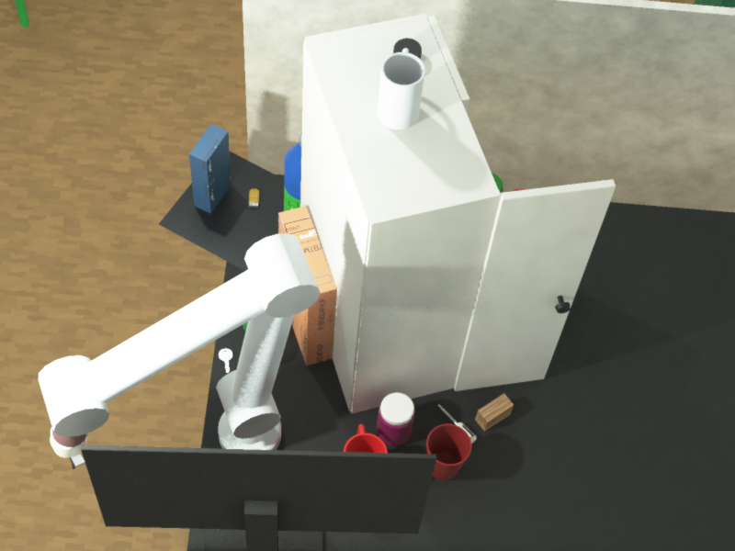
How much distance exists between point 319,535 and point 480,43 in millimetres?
1096

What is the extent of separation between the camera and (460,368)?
263.3cm

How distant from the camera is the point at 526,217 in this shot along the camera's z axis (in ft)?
7.17

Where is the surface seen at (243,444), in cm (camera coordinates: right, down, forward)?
(-23.8, 32.2, 260.4)

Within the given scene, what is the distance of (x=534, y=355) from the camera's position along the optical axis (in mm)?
2642

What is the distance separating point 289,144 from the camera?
10.702 ft

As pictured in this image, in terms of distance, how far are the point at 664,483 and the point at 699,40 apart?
92.7 cm

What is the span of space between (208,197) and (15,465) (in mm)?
1147

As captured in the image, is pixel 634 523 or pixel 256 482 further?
pixel 634 523

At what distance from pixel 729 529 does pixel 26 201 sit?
7.560 ft

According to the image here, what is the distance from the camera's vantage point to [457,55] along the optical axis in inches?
115.84

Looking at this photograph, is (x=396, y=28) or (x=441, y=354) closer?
(x=396, y=28)

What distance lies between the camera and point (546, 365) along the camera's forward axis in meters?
2.69

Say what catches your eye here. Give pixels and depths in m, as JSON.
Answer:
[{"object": "mug", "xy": [401, 90], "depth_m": 2.099}, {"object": "block", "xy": [494, 411], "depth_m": 2.657}]

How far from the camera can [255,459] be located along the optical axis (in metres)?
2.14

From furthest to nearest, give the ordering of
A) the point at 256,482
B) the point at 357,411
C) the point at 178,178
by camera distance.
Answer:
the point at 178,178 → the point at 357,411 → the point at 256,482

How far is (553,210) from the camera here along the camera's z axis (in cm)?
218.3

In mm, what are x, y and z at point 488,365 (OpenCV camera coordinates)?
(234, 174, 2641)
